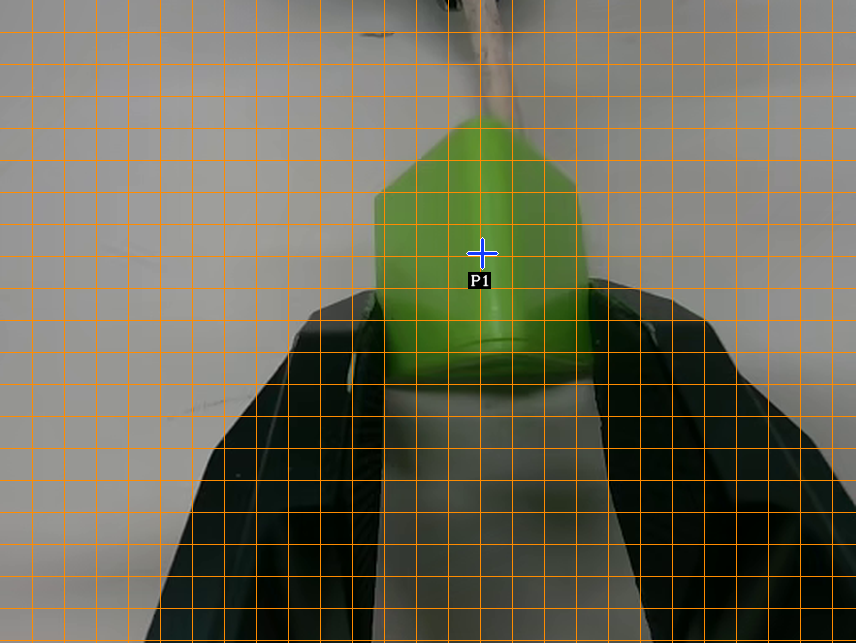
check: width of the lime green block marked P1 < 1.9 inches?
yes

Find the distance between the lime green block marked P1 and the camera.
about 3.2 inches

